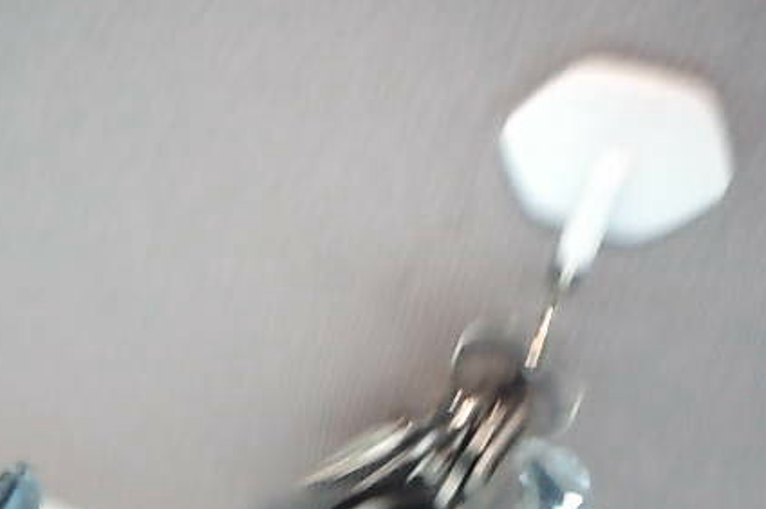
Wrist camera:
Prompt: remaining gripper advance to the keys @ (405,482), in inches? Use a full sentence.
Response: The remaining forward travel before the fingers are even with the keys @ (405,482) is 1.9 in.

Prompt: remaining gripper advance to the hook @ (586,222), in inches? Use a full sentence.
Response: The remaining forward travel before the fingers are even with the hook @ (586,222) is 1.6 in.

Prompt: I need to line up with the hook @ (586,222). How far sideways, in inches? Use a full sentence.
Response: Lining my fingers up with the hook @ (586,222) takes a sideways move of 1.7 in to the right.

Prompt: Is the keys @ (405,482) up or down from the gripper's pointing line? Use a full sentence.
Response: In gripper coordinates, the vertical direction toward the keys @ (405,482) is down.

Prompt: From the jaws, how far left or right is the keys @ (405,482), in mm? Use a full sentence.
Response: The left-right offset of the keys @ (405,482) with respect to the end effector is 18 mm to the right.

